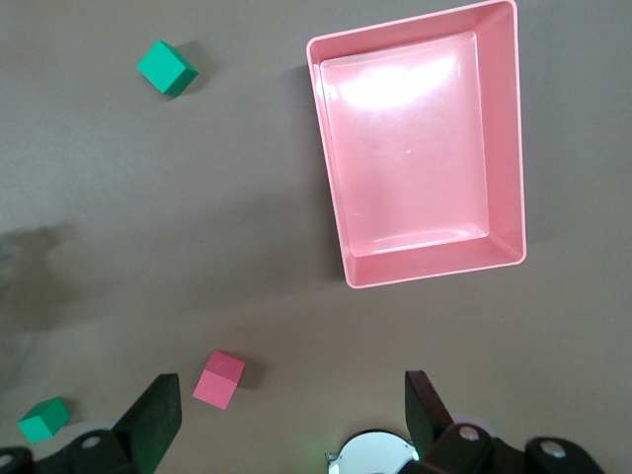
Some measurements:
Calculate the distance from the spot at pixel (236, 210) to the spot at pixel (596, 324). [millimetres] 626 mm
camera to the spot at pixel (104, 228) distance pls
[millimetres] 626 mm
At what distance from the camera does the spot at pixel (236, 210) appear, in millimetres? 608 mm
